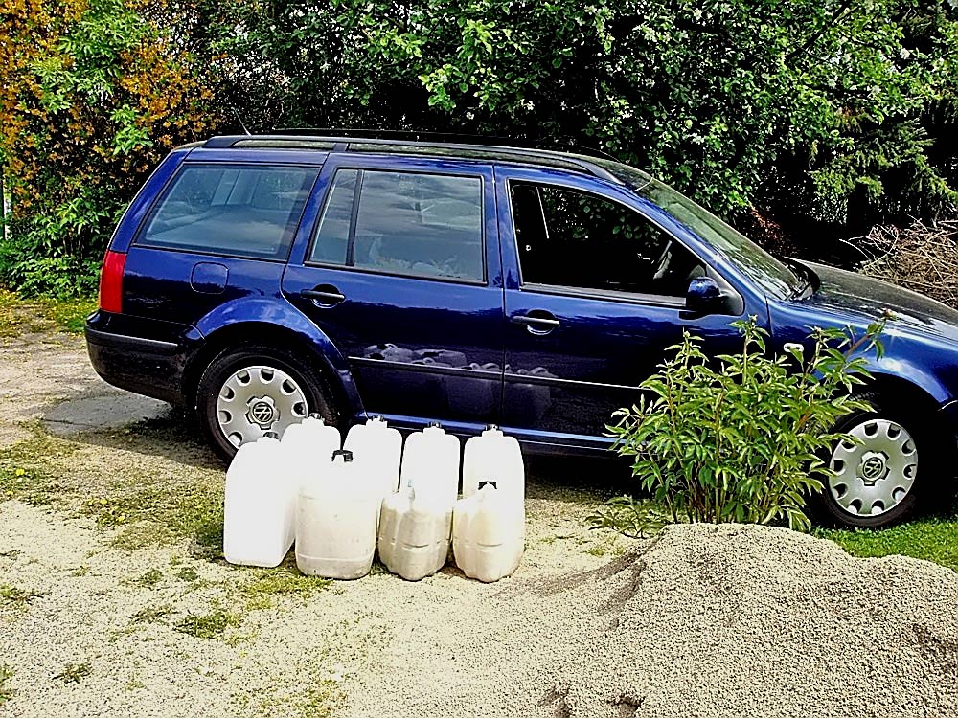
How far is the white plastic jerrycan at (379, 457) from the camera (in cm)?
491.2
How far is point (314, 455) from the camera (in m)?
4.832
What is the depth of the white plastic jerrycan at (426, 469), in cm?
487.1
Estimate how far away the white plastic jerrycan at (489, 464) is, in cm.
477.0
